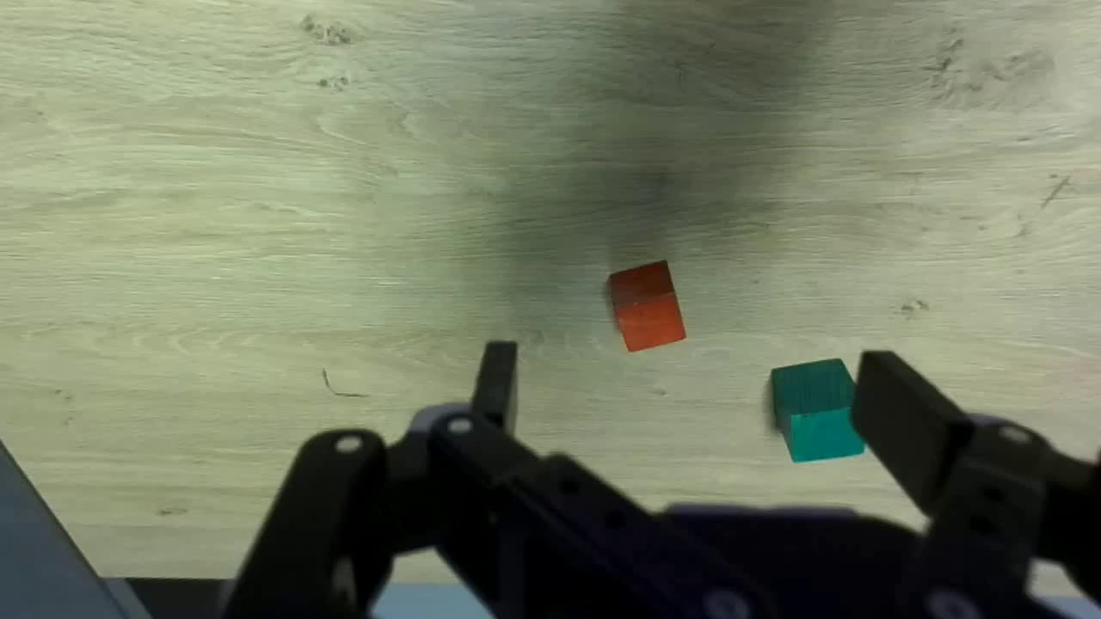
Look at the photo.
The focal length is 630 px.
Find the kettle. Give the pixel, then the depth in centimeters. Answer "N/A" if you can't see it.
N/A
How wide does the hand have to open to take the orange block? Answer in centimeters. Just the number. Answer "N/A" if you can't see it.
4.3
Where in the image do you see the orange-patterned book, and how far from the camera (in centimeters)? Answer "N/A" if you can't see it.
N/A
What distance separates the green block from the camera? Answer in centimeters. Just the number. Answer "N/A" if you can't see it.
43.3
